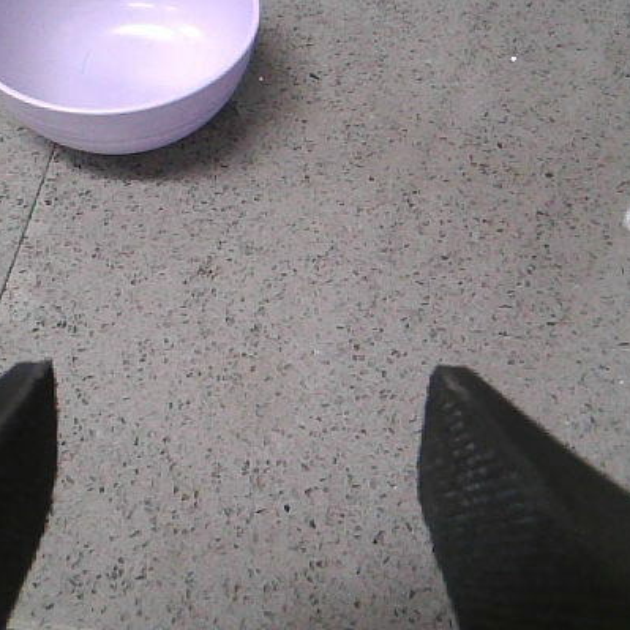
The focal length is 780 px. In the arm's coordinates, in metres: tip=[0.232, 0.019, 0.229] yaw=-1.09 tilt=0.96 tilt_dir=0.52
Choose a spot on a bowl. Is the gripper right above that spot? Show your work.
Bowl: at (111, 33)
Going straight down, the gripper lands at: (258, 601)
Offset right in the picture ~ -0.077 m
Offset up in the picture ~ 0.268 m
Picture right, in the arm's axes = (cos(yaw), sin(yaw)) = (cos(-1.09), sin(-1.09)) = (0.462, -0.887)
Picture up, in the arm's axes = (-sin(yaw), cos(yaw)) = (0.887, 0.462)
Move = offset right * picture right + offset up * picture up = -0.077 * (0.462, -0.887) + 0.268 * (0.887, 0.462) = (0.202, 0.192) m
Goal = tip + move = (0.232, 0.019) + (0.202, 0.192) = (0.434, 0.211) m
Distance to move = sqrt(0.202**2 + 0.192**2) = 0.279 m
Lined up (within 0.02 m)? 0.279 >= 0.02, so no
